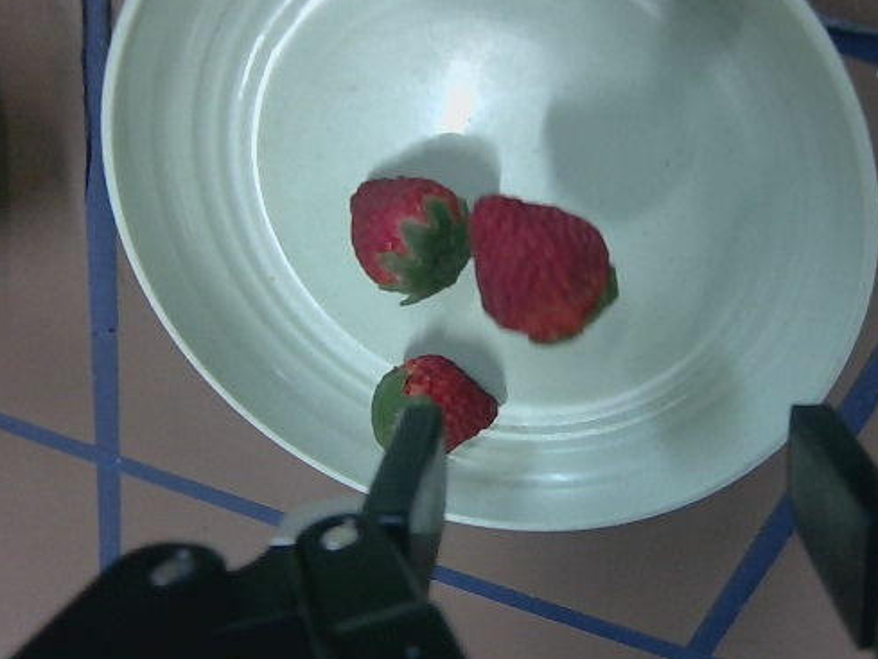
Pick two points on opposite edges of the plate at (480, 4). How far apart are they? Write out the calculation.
True size ≈ 18.9 cm
Edges: (112, 43), (868, 295)
Size in the image = √((868 - 112)² + (295 - 43)²) = 797 px
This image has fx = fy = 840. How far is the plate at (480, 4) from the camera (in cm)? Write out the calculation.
Distance = focal length · true size / size in the image = 840 · 18.9 / 797 = 19.9 cm
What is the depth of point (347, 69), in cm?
21.3
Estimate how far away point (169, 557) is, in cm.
10.2
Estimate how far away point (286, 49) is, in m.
0.21
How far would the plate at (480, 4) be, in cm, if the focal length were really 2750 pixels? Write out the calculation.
Distance = focal length · true size / size in the image = 2750 · 18.9 / 797 = 65.2 cm
